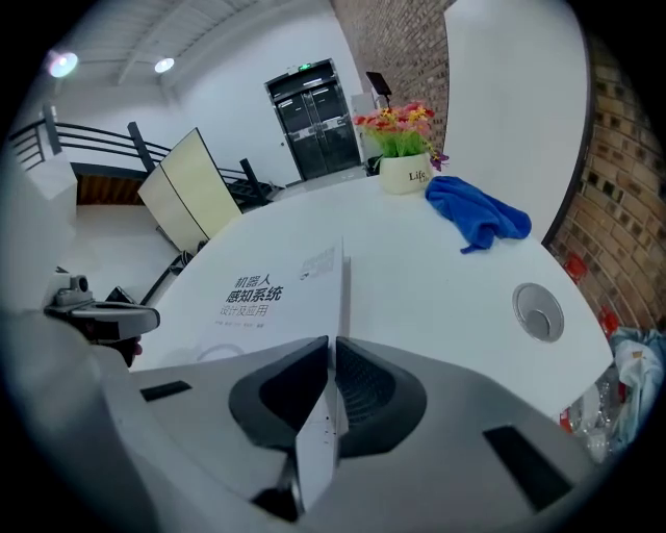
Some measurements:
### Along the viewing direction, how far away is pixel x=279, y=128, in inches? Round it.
143

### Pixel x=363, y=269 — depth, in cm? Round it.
19

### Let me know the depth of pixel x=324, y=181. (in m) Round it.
4.05

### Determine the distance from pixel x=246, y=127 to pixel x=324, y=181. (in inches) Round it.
120

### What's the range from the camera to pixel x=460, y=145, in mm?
656

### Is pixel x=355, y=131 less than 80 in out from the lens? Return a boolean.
false

